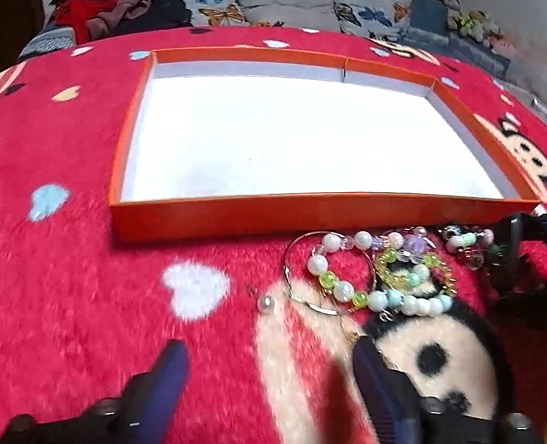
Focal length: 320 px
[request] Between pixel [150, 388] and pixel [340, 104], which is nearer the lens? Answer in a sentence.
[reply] Weighing pixel [340, 104] against pixel [150, 388] for camera distance, the nearer is pixel [150, 388].
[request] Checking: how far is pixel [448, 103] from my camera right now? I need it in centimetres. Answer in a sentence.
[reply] The camera sees pixel [448, 103] at a depth of 29 cm.
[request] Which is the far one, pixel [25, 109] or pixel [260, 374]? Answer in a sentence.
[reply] Comparing pixel [25, 109] with pixel [260, 374], the object at greater depth is pixel [25, 109].
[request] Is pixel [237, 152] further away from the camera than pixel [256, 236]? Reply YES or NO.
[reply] YES
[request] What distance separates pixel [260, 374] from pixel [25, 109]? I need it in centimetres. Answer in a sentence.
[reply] A straight line from pixel [260, 374] to pixel [25, 109] would be 33 cm long.
